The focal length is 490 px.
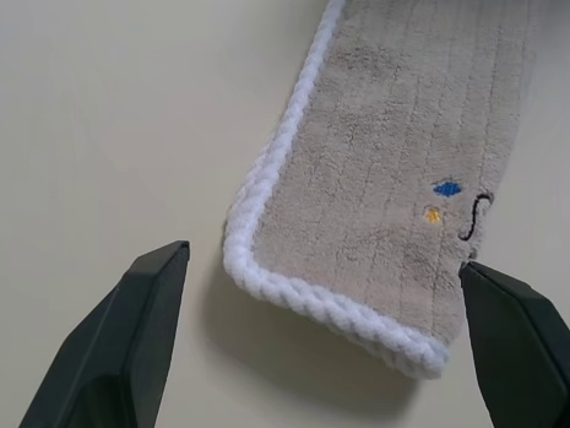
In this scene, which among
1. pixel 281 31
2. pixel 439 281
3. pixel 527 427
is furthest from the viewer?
pixel 281 31

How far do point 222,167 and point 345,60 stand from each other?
0.09 meters

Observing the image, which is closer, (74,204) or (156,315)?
(156,315)

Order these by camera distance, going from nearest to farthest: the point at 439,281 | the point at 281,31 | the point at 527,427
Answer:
1. the point at 527,427
2. the point at 439,281
3. the point at 281,31

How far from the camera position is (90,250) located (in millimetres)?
246

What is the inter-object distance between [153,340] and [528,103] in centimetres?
24.7

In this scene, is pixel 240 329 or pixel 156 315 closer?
pixel 156 315

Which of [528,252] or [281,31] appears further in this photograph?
[281,31]

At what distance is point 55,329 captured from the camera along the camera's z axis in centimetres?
22.7

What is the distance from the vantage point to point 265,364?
212 millimetres

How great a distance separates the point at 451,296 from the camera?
0.20m

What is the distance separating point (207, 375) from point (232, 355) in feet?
0.05

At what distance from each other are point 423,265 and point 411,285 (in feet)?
0.04

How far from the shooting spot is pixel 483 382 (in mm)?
108

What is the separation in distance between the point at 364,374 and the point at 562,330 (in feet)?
0.42

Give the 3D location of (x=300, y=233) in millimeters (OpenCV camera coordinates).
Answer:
(7, 9, 222)

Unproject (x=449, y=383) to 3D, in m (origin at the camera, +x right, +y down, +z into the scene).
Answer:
(0.070, 0.072, 0.201)

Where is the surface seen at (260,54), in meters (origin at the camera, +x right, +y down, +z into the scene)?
(-0.015, -0.097, 0.303)

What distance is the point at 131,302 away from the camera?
0.09m

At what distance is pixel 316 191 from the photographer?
0.23 m

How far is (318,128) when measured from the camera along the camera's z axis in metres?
0.25

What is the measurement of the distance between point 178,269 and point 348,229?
0.12m

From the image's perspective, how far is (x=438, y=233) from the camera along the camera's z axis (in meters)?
0.22
